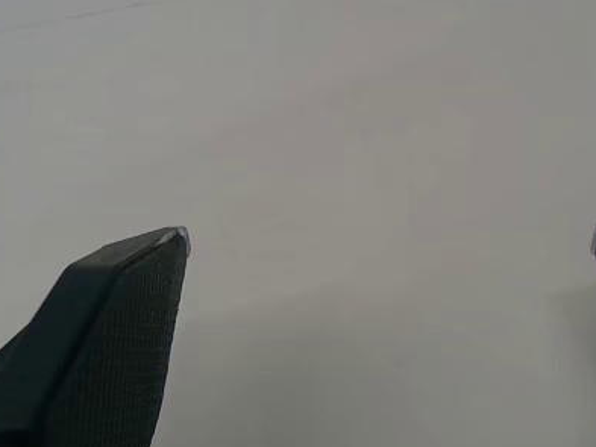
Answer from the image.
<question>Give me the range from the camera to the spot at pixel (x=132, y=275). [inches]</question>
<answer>Looks like 3.2 in.</answer>
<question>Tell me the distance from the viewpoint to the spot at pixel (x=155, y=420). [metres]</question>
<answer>It's roughly 0.088 m from the lens.</answer>
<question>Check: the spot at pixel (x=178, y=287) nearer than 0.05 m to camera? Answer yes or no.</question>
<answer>no</answer>
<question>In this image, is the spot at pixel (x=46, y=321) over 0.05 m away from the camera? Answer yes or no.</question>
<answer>yes</answer>
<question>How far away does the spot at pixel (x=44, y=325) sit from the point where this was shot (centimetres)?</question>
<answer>Approximately 6.9 cm.</answer>
